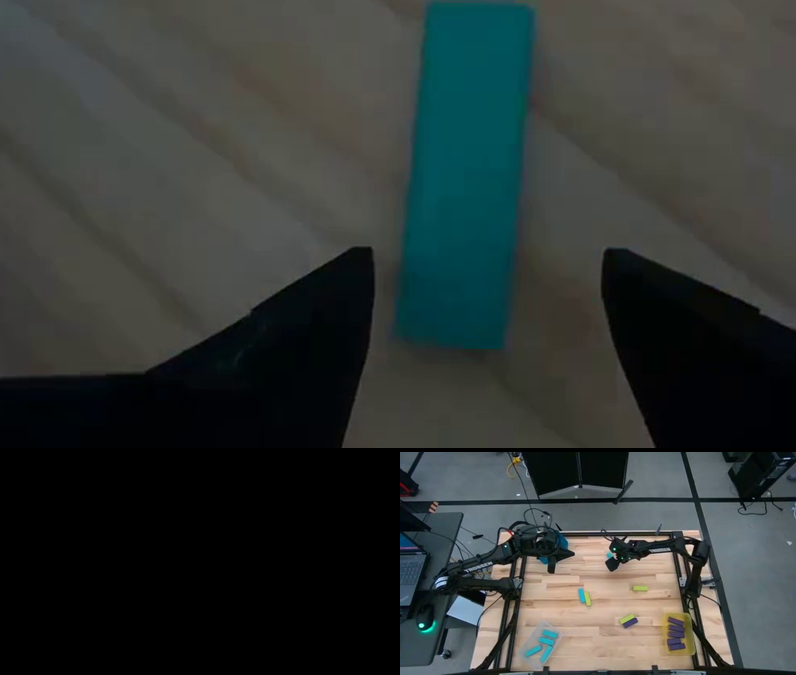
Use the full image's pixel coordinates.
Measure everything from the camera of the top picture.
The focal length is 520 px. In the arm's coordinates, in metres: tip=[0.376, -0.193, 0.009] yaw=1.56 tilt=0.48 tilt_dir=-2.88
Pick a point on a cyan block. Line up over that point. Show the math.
Cyan block: at (468, 173)
Where the gripper would land: (493, 265)
Gap right in the image ≈ -0.005 m
Gap up in the image ≈ 0.020 m
Image right, in the arm's axes = (cos(yaw), sin(yaw)) = (cos(1.56), sin(1.56)) = (0.011, 1.000)
Image up, in the arm's axes = (-sin(yaw), cos(yaw)) = (-1.000, 0.011)
Move = gap right · image right + gap up · image up = -0.005 · (0.011, 1.000) + 0.020 · (-1.000, 0.011) = (-0.020, -0.005) m
Goal = tip + move = (0.376, -0.193) + (-0.020, -0.005) = (0.356, -0.198) m
Distance to move = √((-0.020)² + (-0.005)²) = 0.021 m
Lined up before the move (within 0.02 m)? 0.021 ≥ 0.02, so no
